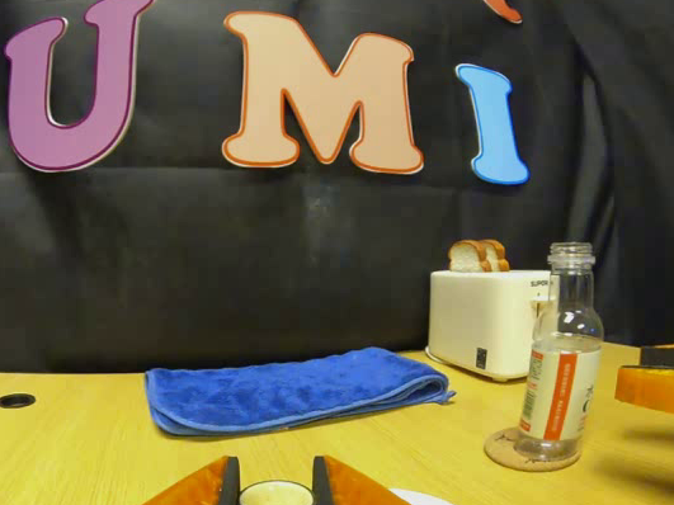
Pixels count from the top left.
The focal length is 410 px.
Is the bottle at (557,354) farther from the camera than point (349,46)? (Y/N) N.
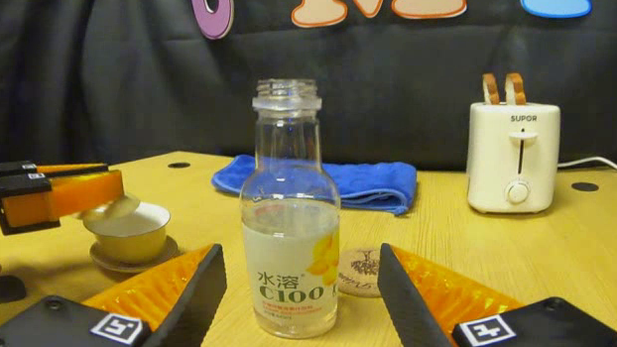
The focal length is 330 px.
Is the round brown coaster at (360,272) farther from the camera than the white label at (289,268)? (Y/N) Y.
